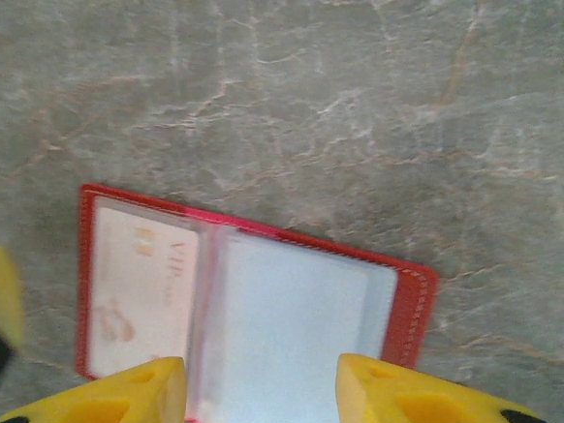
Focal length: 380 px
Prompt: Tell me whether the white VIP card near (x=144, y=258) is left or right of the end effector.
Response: left

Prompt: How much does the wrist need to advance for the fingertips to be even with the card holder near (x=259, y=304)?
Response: roughly 0.057 m

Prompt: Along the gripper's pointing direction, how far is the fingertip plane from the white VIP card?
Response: roughly 0.085 m

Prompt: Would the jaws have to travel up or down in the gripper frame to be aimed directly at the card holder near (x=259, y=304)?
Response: down

